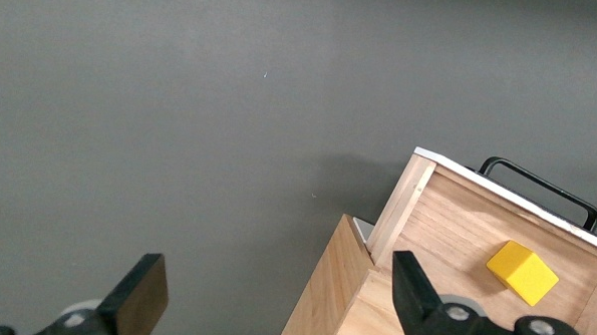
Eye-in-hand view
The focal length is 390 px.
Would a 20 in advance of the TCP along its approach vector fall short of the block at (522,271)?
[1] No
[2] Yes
1
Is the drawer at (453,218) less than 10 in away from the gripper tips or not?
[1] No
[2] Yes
1
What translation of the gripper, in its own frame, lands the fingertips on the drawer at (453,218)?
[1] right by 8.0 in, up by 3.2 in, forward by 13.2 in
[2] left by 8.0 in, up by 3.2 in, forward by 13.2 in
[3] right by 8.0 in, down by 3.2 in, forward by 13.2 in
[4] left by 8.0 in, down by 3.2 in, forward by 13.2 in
3
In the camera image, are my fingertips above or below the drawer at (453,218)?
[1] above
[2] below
2
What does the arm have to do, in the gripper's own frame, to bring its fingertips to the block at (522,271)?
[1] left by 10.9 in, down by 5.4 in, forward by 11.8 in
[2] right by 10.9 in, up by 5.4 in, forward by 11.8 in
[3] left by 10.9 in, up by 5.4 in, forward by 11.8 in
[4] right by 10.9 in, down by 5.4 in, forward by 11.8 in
4
